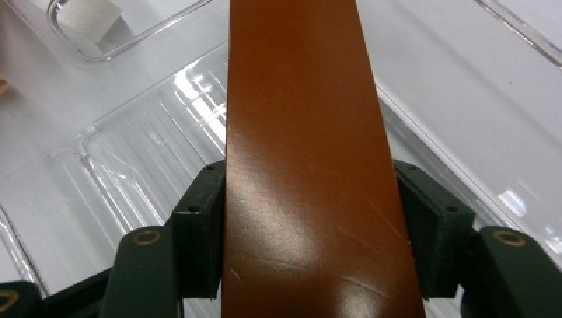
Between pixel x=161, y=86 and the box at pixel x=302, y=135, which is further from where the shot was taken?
pixel x=161, y=86
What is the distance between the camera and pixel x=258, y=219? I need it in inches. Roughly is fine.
3 in
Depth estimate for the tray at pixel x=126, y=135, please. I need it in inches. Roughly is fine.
6 in
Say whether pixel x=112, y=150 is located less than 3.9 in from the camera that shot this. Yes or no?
no
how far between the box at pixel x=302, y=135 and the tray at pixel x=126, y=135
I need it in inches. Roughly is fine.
5 in
